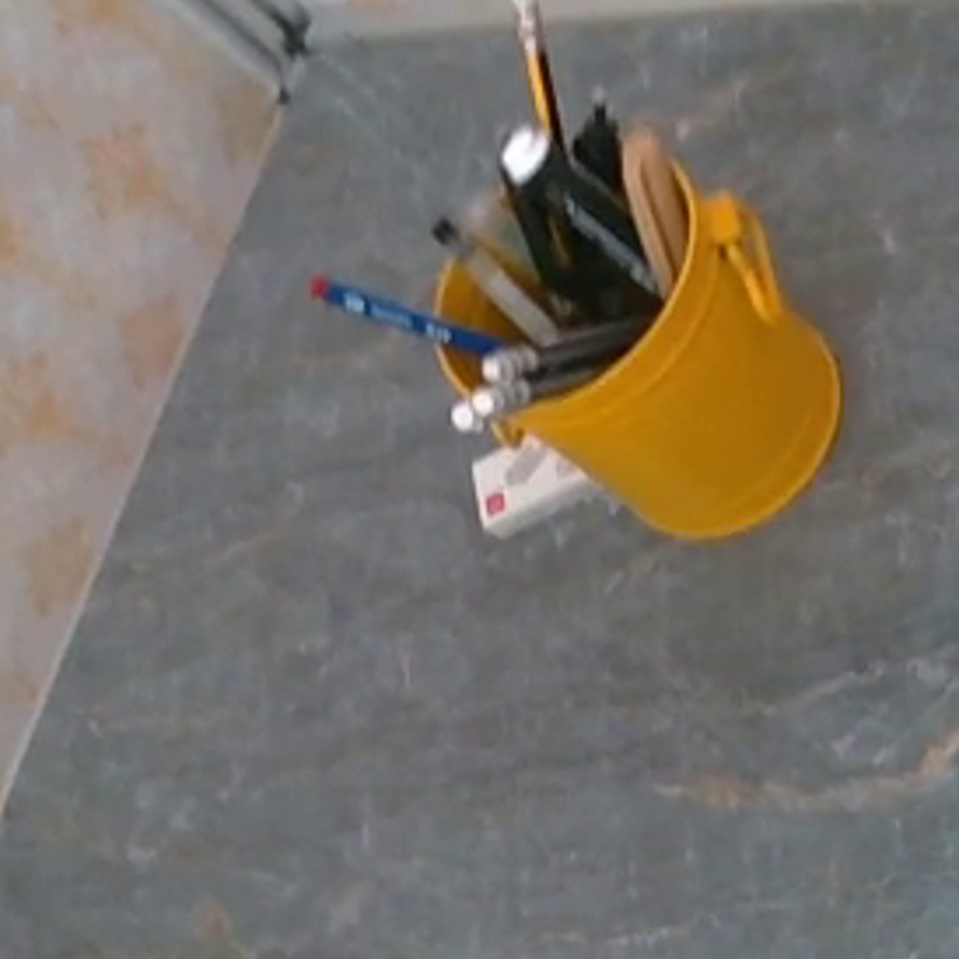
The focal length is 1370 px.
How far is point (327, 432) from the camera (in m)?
0.637
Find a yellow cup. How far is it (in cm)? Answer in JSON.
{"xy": [708, 425], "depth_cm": 43.8}
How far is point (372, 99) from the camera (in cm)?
69.5
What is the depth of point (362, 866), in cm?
54.8
